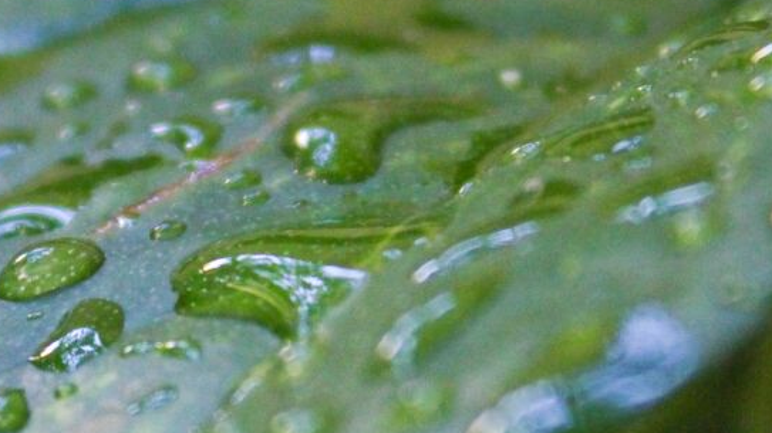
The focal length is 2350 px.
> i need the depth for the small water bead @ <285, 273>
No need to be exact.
0.09 metres
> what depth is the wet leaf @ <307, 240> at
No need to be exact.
0.09 metres
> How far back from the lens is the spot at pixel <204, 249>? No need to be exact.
0.09 metres
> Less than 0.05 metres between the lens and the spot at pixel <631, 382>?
No
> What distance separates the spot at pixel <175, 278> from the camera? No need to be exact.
0.09 metres
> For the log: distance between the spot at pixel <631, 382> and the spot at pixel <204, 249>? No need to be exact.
0.03 metres
